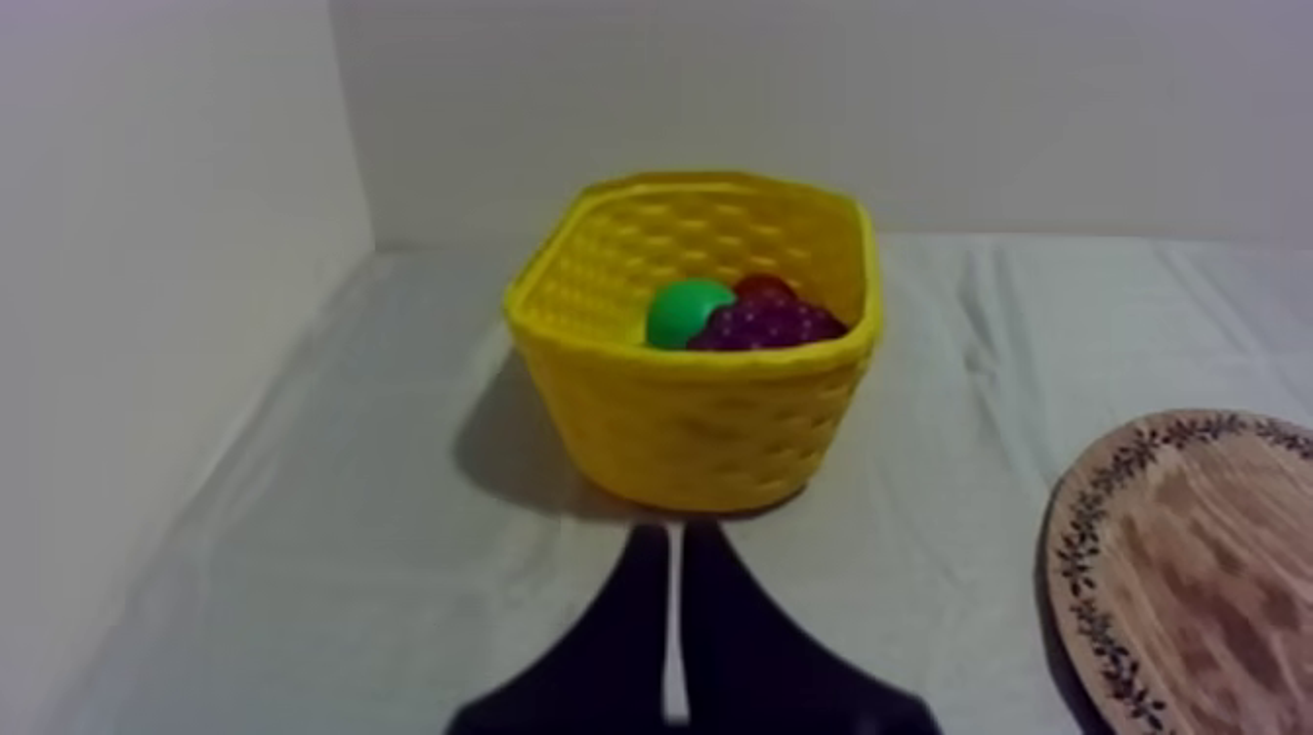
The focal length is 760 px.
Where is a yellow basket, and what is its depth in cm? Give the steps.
Pixel: (700, 421)
Edge pixels: (514, 342), (878, 342)
Size in the image = 878 − 514 = 364 px
Real size ≈ 17.3 cm
Depth = focal length × real size ÷ size in the image = 760 × 17.3 ÷ 364 = 36.1 cm
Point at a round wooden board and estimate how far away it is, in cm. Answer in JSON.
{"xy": [1192, 567], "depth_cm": 31.1}
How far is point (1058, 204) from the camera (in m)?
0.637
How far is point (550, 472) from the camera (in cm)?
44.0
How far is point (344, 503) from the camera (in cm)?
43.5
